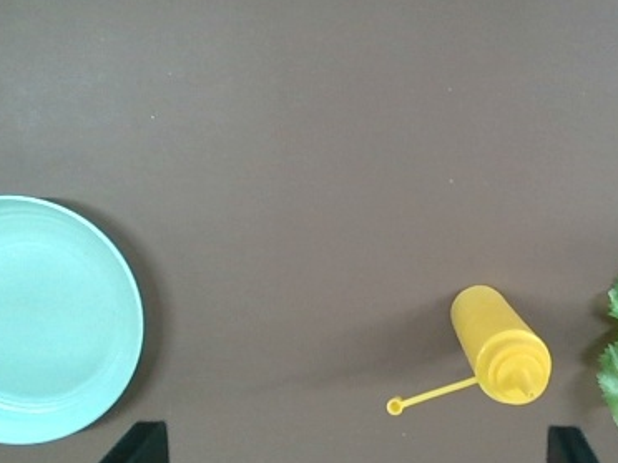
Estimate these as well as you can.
Input: Along the approach direction, how far is the yellow squeeze bottle past the fingertips, in metres? Number only.
Output: 0.224
Input: sideways move needed to align with the yellow squeeze bottle, in metres? Number only. Positive means right.
Output: +0.077
